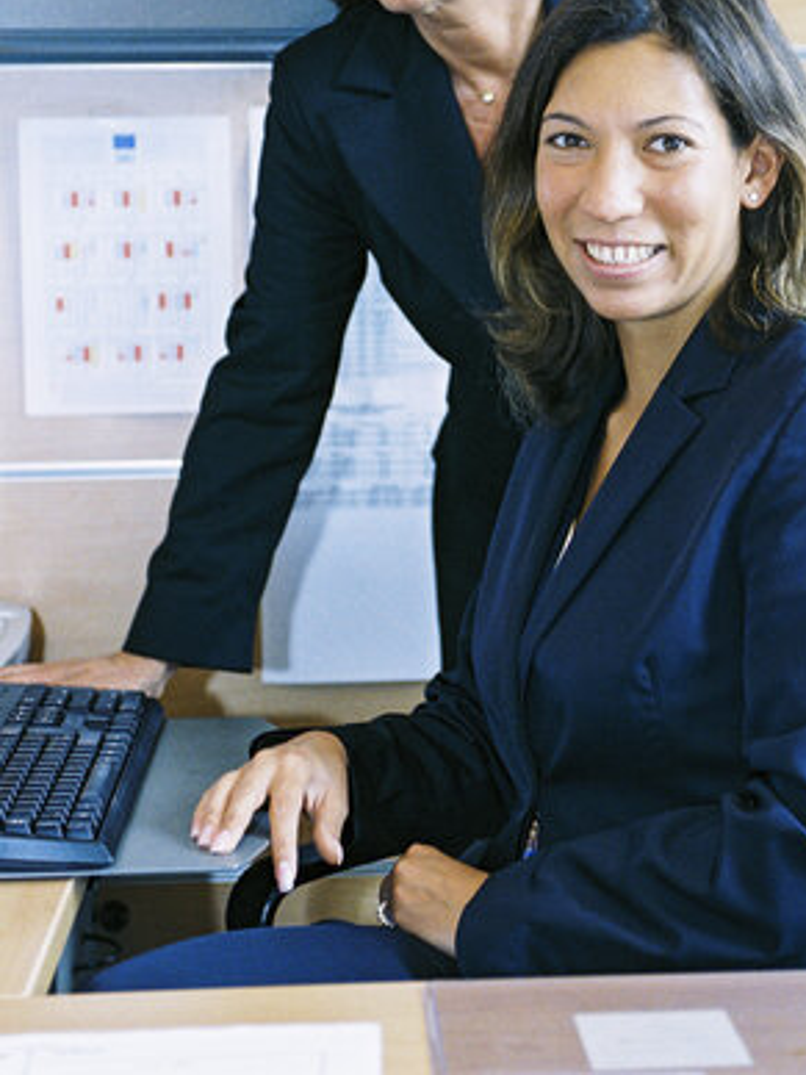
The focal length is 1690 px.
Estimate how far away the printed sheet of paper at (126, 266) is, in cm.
194.1
